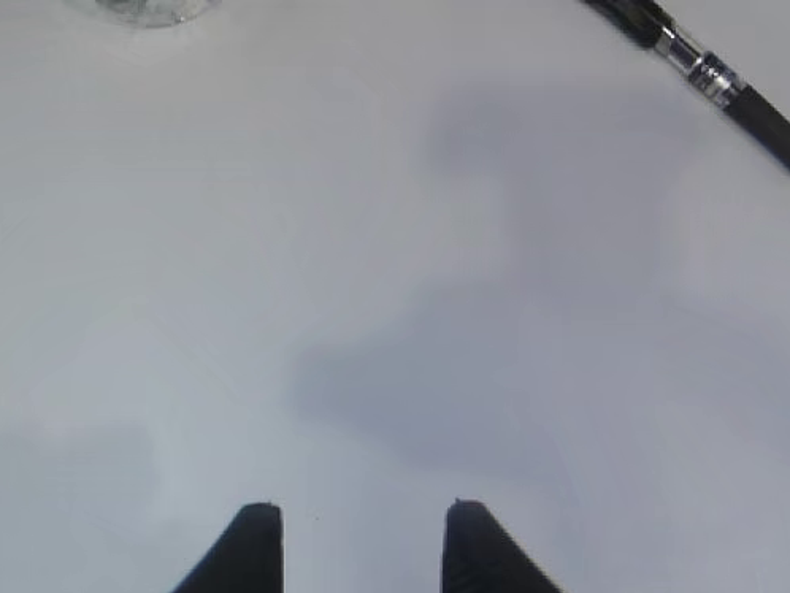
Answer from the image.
[request] The black pen: left or right of the hand?
[A] left
[B] right
[reply] B
[request] How far to go forward till I'm level with the black pen?
[A] 2.3 centimetres
[B] 20.0 centimetres
[C] 9.7 centimetres
[D] 4.7 centimetres
[reply] B
